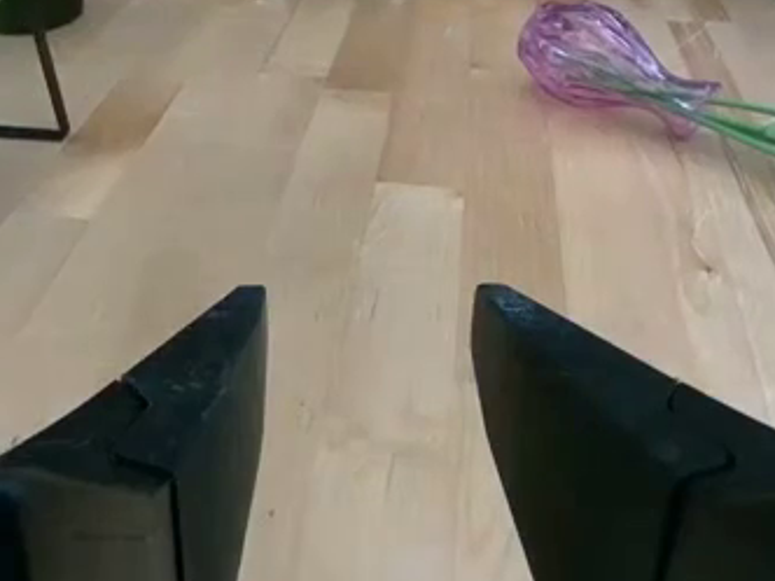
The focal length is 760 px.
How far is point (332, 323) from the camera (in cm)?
33.0
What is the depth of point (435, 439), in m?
0.28
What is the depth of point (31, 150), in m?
0.46
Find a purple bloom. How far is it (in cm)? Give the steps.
Pixel: (589, 57)
Endpoints: (592, 106), (637, 32)
Apparent size = sqrt((637 - 592)^2 + (106 - 32)^2) = 87 px
Real size: about 4.8 cm
Distance from the camera = focal length * real size / apparent size = 760 * 4.8 / 87 = 41.9 cm
